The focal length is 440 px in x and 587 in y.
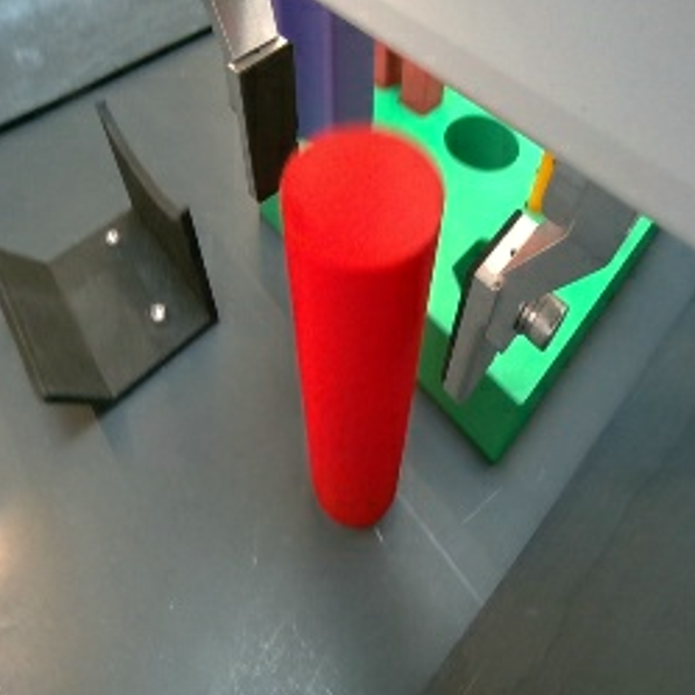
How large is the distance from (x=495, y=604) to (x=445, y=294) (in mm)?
121

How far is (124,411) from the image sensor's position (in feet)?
0.880

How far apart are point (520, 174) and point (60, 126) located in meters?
0.417

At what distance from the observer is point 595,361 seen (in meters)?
0.284

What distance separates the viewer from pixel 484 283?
0.114 metres

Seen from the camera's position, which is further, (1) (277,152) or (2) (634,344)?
(2) (634,344)

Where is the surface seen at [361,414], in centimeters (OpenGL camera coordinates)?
(0.5, -1.9, -16.2)

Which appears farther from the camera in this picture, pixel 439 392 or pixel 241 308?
pixel 241 308

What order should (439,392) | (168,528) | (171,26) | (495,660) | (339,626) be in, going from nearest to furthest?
1. (495,660)
2. (339,626)
3. (168,528)
4. (439,392)
5. (171,26)

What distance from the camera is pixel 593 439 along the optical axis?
0.850ft

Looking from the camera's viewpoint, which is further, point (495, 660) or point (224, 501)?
point (224, 501)

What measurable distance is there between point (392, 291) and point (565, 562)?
0.147m

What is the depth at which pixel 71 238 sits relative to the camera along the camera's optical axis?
1.113 feet

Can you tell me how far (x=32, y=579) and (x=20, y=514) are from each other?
0.031m

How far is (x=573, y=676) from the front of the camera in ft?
0.540

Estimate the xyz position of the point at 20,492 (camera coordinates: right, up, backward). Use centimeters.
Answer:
(-18.8, -6.3, -24.4)

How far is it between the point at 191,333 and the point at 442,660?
0.207 meters

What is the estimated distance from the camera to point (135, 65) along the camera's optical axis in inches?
18.13

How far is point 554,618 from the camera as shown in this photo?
18.6cm

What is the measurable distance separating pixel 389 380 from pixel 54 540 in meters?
0.204

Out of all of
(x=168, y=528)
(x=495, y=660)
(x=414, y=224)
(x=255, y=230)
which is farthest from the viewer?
(x=255, y=230)

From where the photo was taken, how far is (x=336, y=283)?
12.2cm

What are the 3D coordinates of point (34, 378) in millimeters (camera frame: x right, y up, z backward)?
(-174, -13, -236)
